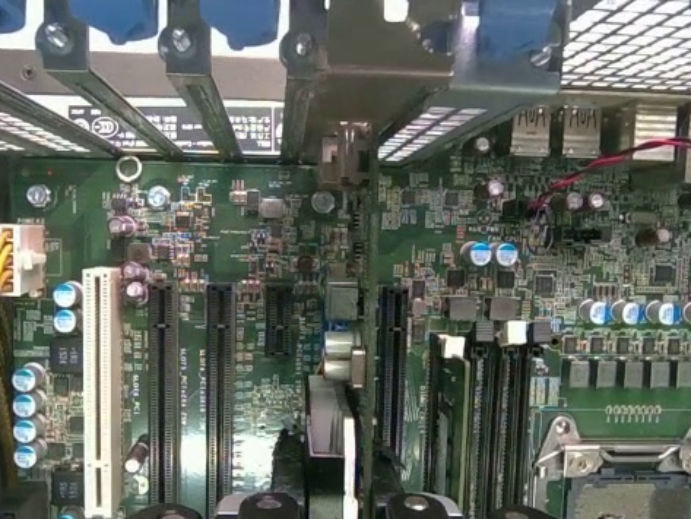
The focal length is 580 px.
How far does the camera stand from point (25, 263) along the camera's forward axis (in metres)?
0.178

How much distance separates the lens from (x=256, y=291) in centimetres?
20.5

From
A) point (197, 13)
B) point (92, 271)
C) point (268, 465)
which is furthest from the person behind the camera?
point (268, 465)

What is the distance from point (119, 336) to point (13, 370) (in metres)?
0.040

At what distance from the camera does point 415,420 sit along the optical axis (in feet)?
0.697

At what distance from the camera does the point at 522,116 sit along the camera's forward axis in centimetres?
19.8

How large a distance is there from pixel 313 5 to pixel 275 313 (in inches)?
4.92

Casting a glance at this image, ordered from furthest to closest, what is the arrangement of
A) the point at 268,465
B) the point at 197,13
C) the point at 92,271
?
the point at 268,465 → the point at 92,271 → the point at 197,13

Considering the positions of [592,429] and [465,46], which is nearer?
[465,46]

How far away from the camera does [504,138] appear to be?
0.657ft

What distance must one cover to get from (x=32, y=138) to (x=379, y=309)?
123mm

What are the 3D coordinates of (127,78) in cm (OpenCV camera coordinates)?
(-4.0, -3.4, 10.5)

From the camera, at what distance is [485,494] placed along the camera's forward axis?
0.709 feet

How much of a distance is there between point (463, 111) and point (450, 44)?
23 mm

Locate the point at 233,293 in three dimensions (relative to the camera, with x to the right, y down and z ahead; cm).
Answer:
(-4.0, 1.2, 20.3)

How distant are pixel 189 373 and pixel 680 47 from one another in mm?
173

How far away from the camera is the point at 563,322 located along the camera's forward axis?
21.9 cm

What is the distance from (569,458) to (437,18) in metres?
0.181

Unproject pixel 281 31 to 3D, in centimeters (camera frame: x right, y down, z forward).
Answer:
(-1.1, -3.7, 9.5)

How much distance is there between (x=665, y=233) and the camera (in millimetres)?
213

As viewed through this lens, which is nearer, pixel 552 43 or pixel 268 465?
pixel 552 43

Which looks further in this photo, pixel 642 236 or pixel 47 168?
pixel 642 236

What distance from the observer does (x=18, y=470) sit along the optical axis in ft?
0.632
